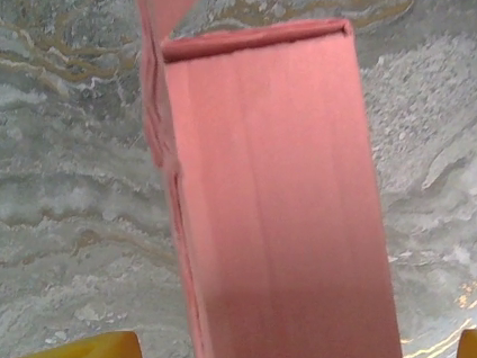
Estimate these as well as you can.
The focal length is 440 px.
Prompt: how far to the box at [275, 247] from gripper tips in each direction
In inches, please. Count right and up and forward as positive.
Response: (-0.2, +1.1, +0.0)

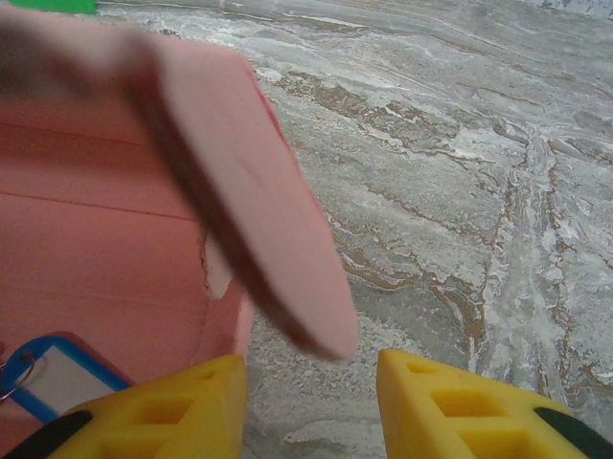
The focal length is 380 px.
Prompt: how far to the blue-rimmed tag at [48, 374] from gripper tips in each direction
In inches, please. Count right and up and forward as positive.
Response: (-3.6, -1.1, +1.0)

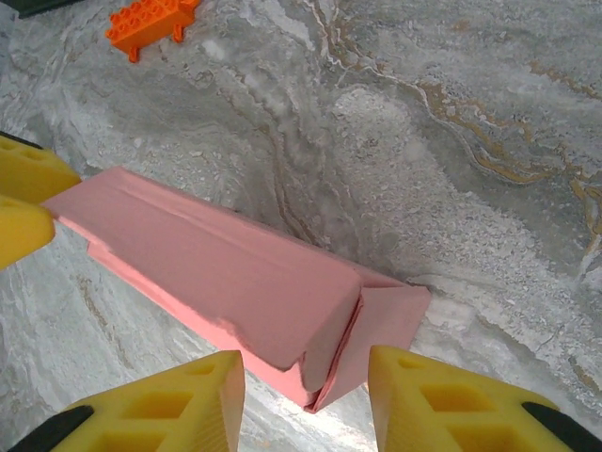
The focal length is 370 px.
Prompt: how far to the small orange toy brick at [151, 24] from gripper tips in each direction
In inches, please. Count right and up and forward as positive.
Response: (-5.4, +3.8, +12.1)

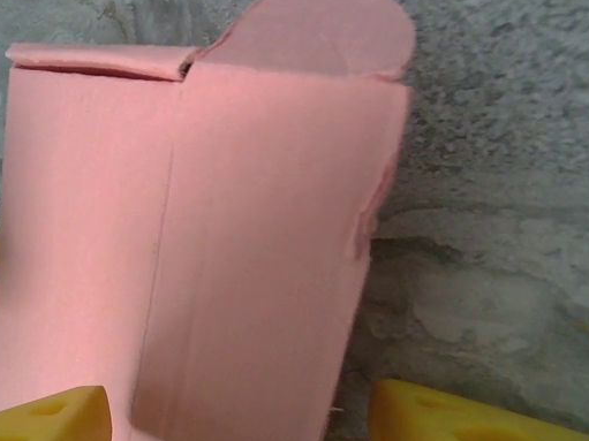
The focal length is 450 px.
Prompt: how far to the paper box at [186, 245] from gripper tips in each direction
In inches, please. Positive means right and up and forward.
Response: (-0.4, +1.4, +0.2)

